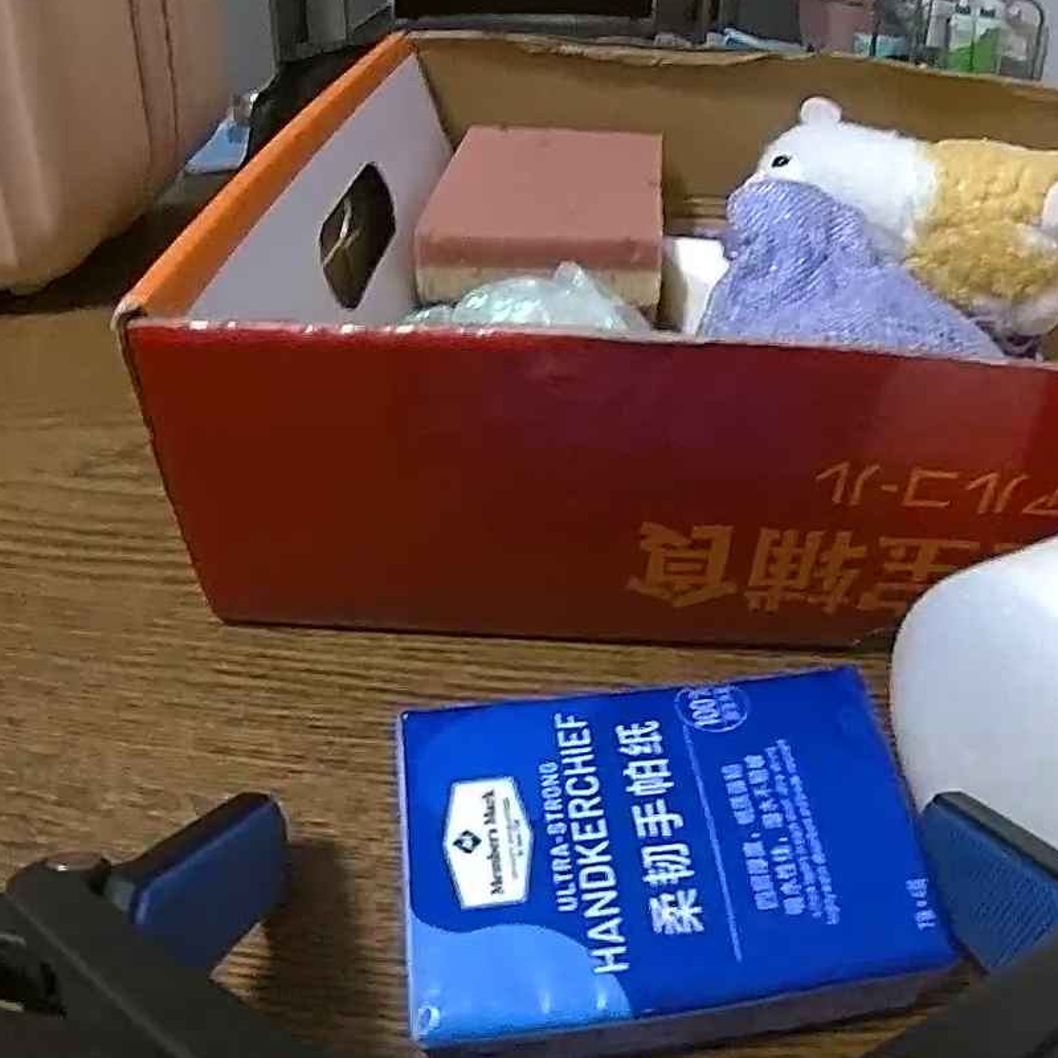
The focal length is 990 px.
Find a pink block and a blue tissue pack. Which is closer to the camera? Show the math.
Pink block: at (517, 203), depth ≈ 28.3 cm
Blue tissue pack: at (626, 873), depth ≈ 12.7 cm
Depths: 12.7 < 28.3
Closer to the camera: blue tissue pack
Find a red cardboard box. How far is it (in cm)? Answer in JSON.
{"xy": [678, 490], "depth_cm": 16.5}
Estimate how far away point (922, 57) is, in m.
1.598
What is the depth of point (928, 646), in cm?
14.1
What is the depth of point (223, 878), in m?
0.114
